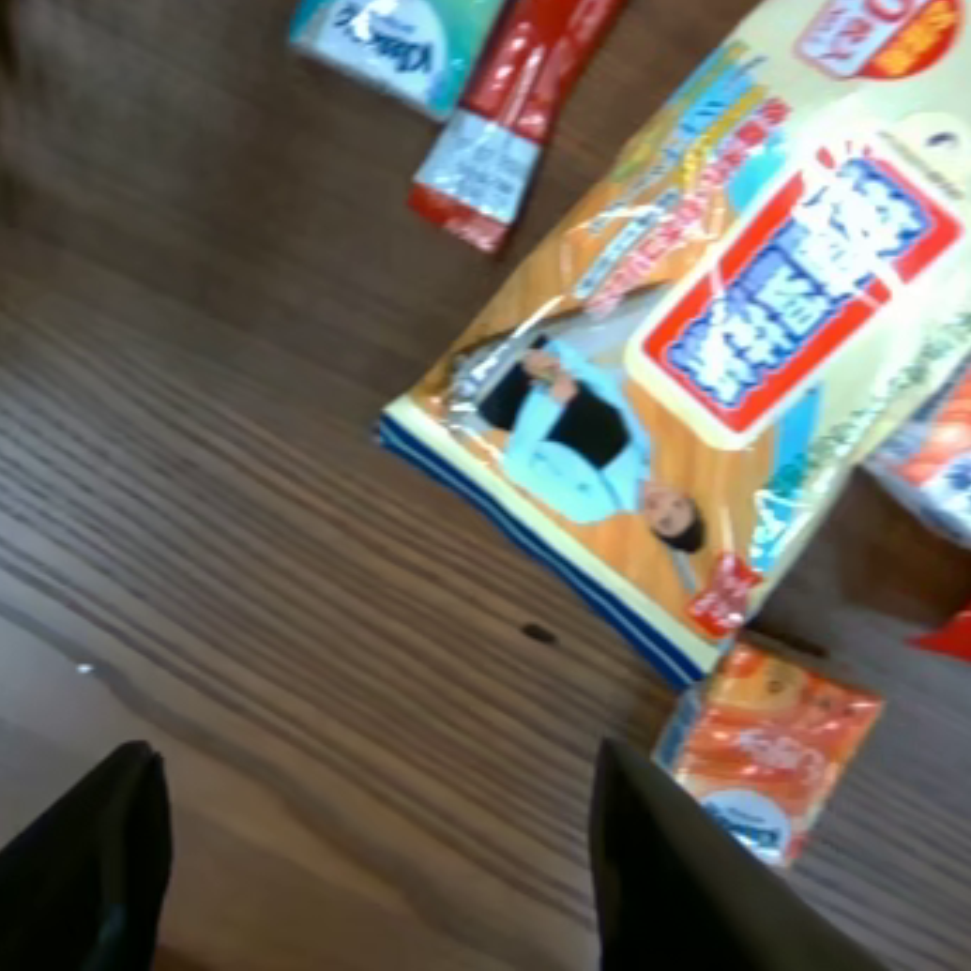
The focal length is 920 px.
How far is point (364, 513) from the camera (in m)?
0.32
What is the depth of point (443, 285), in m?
0.30
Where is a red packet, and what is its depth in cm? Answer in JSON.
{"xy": [471, 184], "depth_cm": 28.4}
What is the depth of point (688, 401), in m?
0.28
